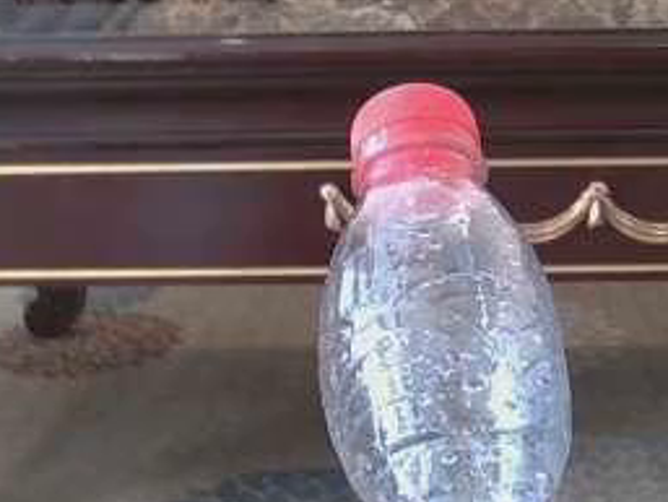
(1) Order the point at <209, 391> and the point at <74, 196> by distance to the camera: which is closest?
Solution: The point at <74, 196>
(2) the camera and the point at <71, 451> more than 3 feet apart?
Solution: Yes
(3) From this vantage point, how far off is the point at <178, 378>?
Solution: About 4.9 feet
